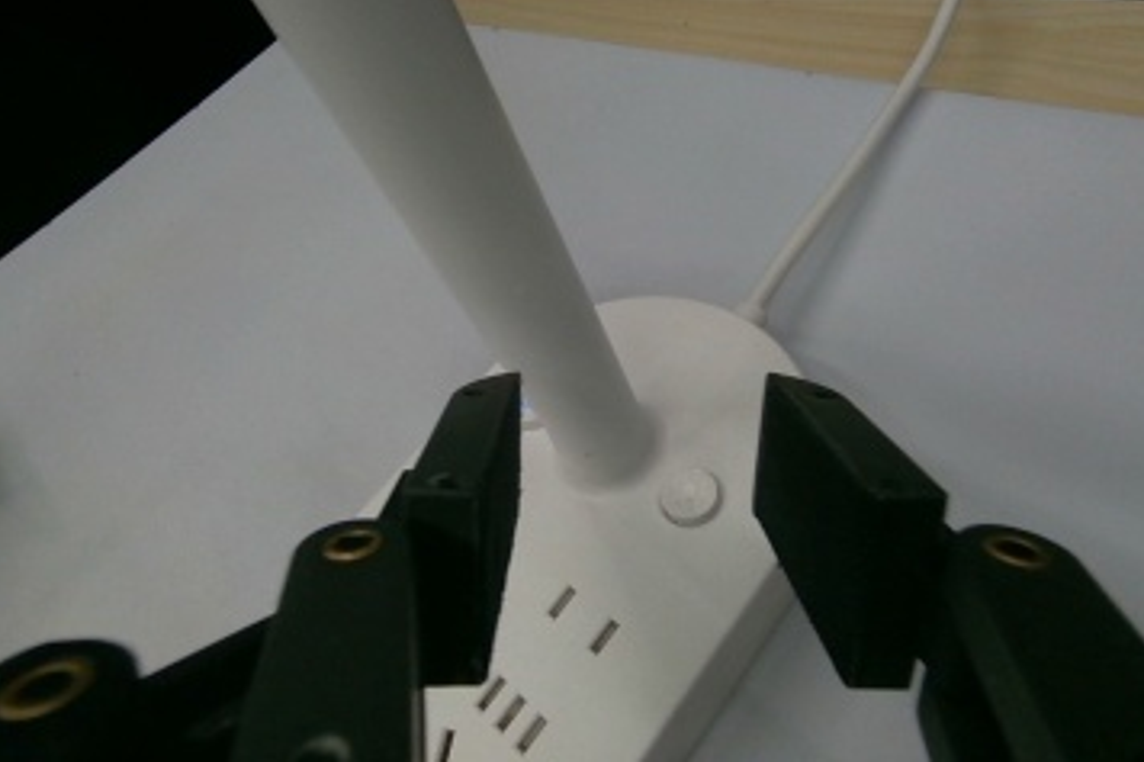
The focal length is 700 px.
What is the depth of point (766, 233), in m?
0.242
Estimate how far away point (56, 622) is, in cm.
24.9
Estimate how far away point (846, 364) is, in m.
0.203
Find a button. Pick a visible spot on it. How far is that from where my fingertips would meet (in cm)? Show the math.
Where the fingertips would meet: pixel (626, 416), depth ≈ 11.2 cm
Button: pixel (689, 496), depth ≈ 16.0 cm
Ahead = object depth - fingertip depth = 16.0 - 11.2 = 4.8 cm
Right of the fingertips ≈ 1.8 cm
Down from the fingertips ≈ 2.1 cm
Total distance = sqrt(ahead^2 + right^2 + down^2) = sqrt(4.8^2 + 1.8^2 + 2.1^2) = 5.5 cm
